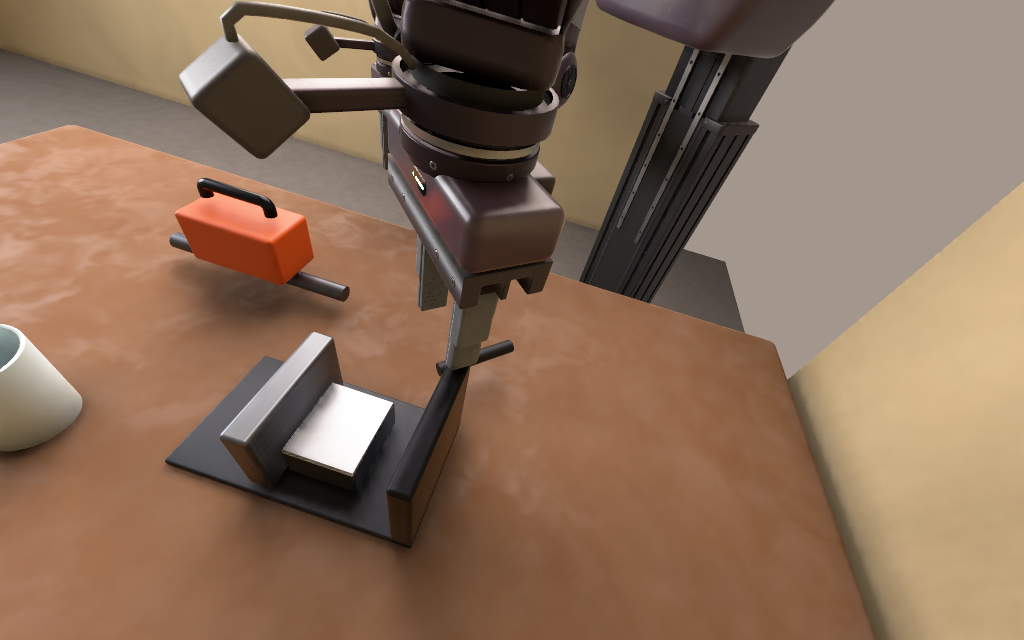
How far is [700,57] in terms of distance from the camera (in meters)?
0.644

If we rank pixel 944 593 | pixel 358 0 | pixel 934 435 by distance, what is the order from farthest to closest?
1. pixel 358 0
2. pixel 934 435
3. pixel 944 593

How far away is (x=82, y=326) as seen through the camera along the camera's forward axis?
0.325m

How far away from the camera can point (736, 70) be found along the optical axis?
0.604 meters

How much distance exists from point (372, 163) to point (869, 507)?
2418mm

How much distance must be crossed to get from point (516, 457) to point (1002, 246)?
40.2cm

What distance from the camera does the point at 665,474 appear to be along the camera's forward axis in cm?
33.2

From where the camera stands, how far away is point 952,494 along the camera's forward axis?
0.271 m

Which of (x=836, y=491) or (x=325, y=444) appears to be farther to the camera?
(x=836, y=491)

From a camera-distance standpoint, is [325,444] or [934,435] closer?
[325,444]

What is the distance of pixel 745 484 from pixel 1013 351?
199mm

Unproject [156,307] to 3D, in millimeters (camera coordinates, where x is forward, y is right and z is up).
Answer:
(352, -325, 11)

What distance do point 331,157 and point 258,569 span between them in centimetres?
236.2

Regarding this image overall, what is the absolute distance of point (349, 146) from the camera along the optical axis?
219.0 centimetres

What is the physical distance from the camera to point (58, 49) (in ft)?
7.314

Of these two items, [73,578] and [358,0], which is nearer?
[73,578]

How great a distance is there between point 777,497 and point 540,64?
0.387m

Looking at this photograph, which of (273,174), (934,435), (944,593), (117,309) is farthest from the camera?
(273,174)

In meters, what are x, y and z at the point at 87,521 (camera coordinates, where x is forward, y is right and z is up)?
(0.236, -0.261, -0.124)

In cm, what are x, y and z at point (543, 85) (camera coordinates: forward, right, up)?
(14.7, 1.2, 8.9)

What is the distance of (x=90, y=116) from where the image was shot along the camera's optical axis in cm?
198.7

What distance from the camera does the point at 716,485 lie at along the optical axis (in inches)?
13.15

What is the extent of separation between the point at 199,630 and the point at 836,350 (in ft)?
1.873
